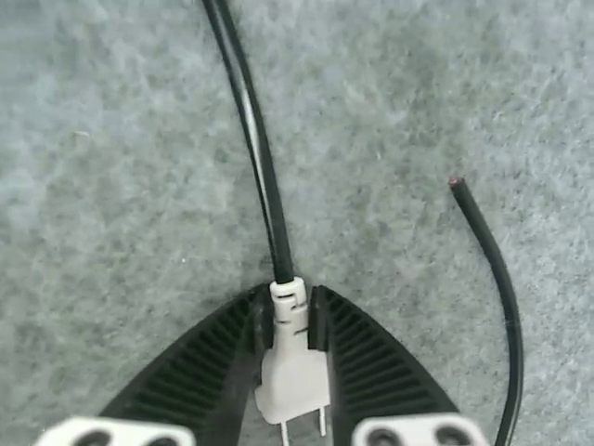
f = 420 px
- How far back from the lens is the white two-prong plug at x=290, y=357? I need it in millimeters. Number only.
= 119
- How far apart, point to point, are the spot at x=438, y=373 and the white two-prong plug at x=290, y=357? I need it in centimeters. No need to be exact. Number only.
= 7
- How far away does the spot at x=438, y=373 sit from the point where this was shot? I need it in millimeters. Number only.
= 157
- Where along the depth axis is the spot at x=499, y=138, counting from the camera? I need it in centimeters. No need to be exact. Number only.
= 14
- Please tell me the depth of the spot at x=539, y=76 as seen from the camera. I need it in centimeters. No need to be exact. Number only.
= 14
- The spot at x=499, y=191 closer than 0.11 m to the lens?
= No.
